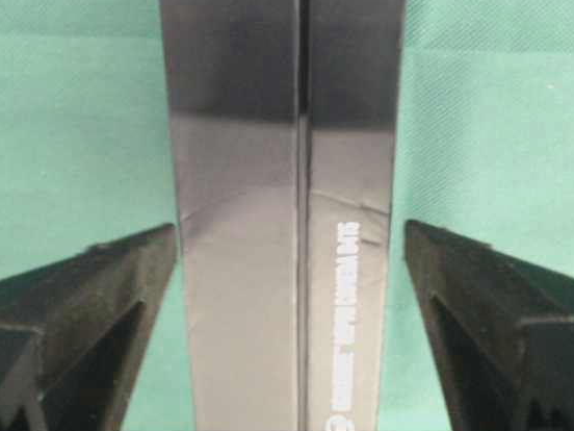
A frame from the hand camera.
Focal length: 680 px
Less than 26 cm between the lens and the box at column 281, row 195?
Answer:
Yes
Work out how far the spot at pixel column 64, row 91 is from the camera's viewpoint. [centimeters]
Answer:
I'd say 25.2 cm.
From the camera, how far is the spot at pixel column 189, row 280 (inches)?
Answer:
Roughly 6.9 in from the viewpoint.
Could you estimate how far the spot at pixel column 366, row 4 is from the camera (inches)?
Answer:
It's 5.6 in away.
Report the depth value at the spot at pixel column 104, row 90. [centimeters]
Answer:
Depth: 25.1 cm.
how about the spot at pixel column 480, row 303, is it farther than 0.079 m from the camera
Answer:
Yes
